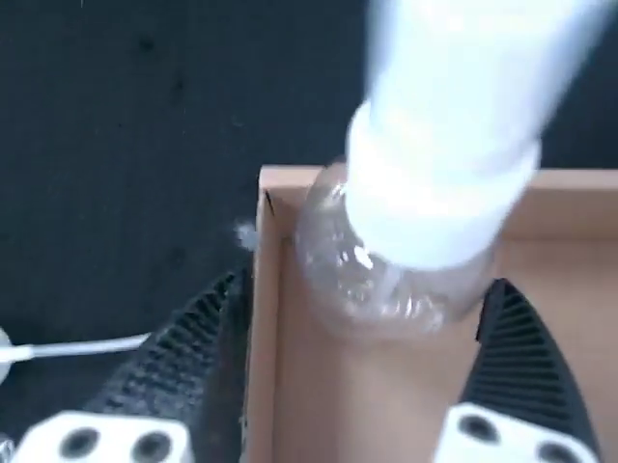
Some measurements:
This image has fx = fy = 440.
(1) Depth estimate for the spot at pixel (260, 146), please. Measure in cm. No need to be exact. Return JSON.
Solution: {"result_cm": 18}
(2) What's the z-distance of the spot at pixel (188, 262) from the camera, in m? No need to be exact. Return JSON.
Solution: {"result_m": 0.17}
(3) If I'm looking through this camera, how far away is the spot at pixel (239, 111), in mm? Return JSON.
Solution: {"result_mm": 186}
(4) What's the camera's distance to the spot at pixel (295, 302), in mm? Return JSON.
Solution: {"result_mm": 171}
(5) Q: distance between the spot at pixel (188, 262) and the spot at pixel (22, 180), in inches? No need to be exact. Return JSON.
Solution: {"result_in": 3}
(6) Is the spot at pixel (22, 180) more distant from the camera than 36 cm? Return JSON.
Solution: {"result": false}
